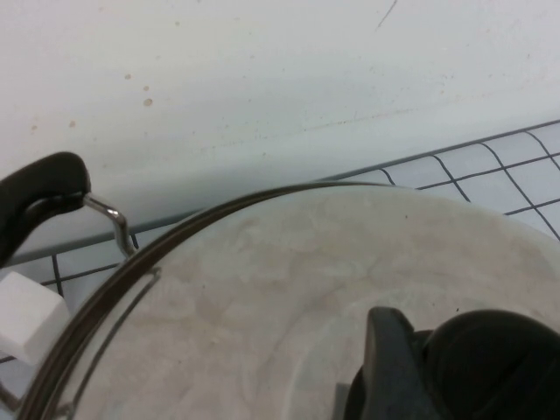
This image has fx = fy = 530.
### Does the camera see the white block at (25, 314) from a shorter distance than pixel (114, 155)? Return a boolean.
True

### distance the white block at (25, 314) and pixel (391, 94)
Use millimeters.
291

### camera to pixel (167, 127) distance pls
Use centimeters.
33.5

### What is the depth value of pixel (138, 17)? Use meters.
0.270

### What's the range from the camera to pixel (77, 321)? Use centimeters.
17.7

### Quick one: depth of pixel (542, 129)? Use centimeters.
56.4

